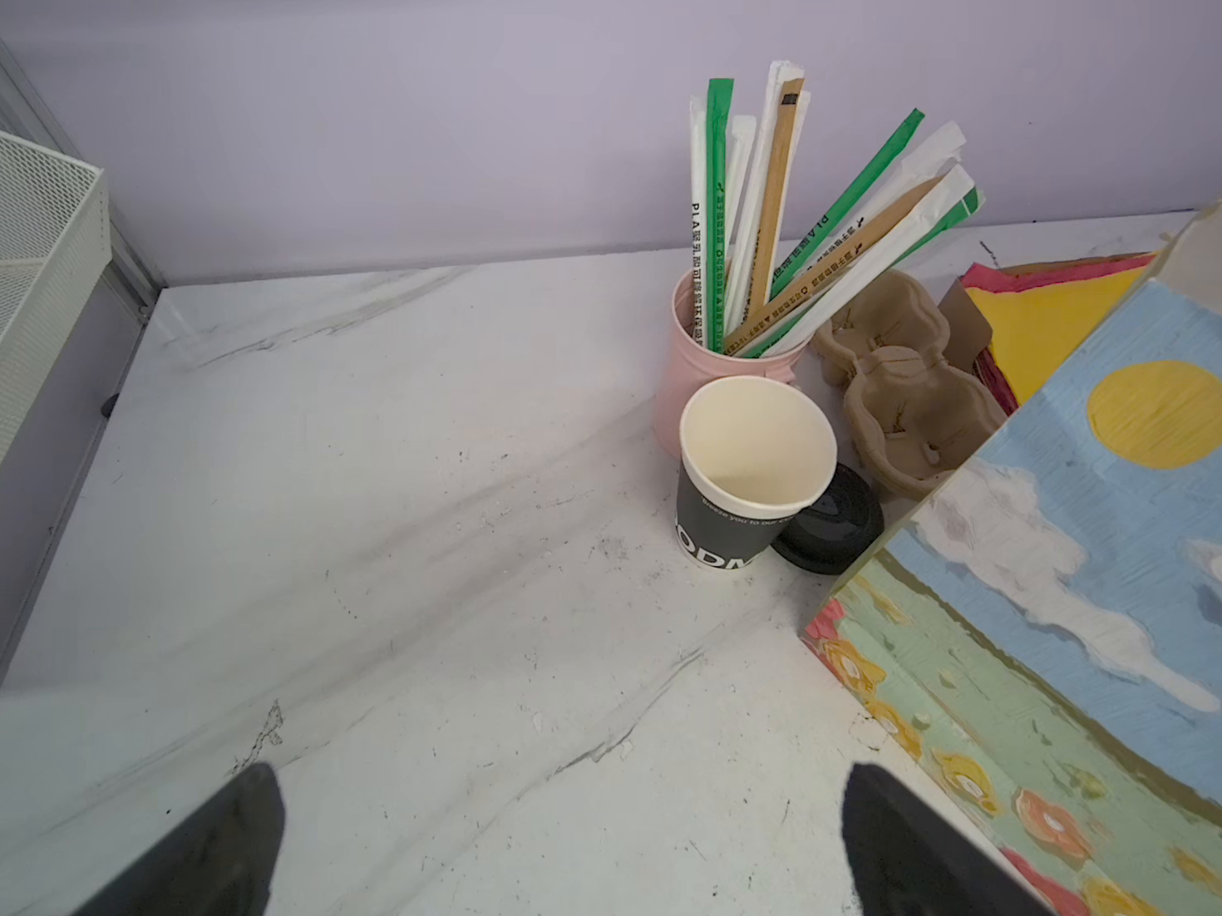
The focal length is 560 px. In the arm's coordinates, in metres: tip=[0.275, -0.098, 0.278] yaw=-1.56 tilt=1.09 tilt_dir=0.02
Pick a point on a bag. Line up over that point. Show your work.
Bag: pixel (1166, 593)
Going straight down, the gripper lands at: (571, 877)
Error right in the picture ≈ 0.183 m
Error up in the picture ≈ 0.057 m
Picture right, in the arm's axes = (cos(yaw), sin(yaw)) = (cos(-1.56), sin(-1.56)) = (0.011, -1.000)
Picture up, in the arm's axes = (-sin(yaw), cos(yaw)) = (1.000, 0.011)
Move = error right × picture right + error up × picture up = 0.183 × (0.011, -1.000) + 0.057 × (1.000, 0.011) = (0.059, -0.182) m
New position = tip + move = (0.275, -0.098) + (0.059, -0.182) = (0.334, -0.280) m
Length of the move = √(0.059² + (-0.182)²) = 0.191 m
Lined up before the move (within 0.02 m)? 0.191 ≥ 0.02, so no
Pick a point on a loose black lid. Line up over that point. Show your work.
Loose black lid: pixel (832, 523)
Going straight down, the gripper lands at: (571, 877)
Error right in the picture ≈ 0.186 m
Error up in the picture ≈ 0.191 m
Picture right, in the arm's axes = (cos(yaw), sin(yaw)) = (cos(-1.56), sin(-1.56)) = (0.011, -1.000)
Picture up, in the arm's axes = (-sin(yaw), cos(yaw)) = (1.000, 0.011)
Move = error right × picture right + error up × picture up = 0.186 × (0.011, -1.000) + 0.191 × (1.000, 0.011) = (0.193, -0.184) m
New position = tip + move = (0.275, -0.098) + (0.193, -0.184) = (0.468, -0.282) m
Length of the move = √(0.193² + (-0.184)²) = 0.267 m
Lined up before the move (within 0.02 m)? 0.267 ≥ 0.02, so no
